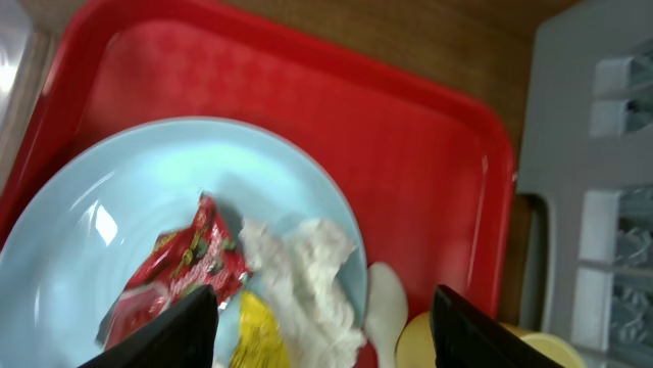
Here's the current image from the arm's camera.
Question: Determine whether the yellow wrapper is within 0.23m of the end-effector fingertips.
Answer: Yes.

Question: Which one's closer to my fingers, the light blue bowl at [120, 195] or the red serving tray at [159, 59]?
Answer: The light blue bowl.

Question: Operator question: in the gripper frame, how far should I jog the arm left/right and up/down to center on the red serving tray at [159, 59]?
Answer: Left by 0.102m and up by 0.053m.

